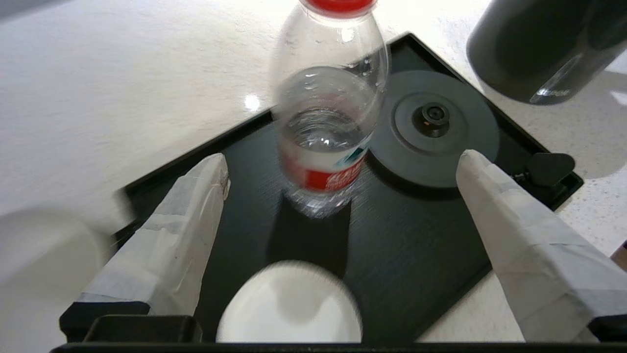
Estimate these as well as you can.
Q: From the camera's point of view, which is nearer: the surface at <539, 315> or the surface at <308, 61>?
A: surface at <539, 315>
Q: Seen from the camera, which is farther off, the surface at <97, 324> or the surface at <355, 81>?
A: surface at <355, 81>
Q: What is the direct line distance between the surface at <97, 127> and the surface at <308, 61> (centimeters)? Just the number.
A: 29.8
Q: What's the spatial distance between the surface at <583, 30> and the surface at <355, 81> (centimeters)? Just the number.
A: 27.5
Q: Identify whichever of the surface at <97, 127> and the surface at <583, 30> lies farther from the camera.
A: surface at <97, 127>
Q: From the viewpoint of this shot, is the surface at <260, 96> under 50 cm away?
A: yep
